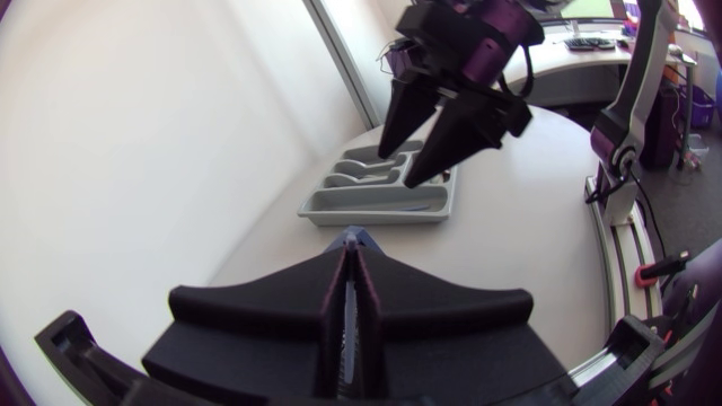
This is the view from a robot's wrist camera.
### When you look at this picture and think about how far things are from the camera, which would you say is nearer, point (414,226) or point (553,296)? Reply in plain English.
It looks like point (553,296) is nearer.

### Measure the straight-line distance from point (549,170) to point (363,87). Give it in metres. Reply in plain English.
Around 0.721 metres, point to point.

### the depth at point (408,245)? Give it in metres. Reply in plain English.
Around 0.452 metres.

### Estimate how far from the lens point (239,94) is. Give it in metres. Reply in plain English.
That's 0.786 metres.

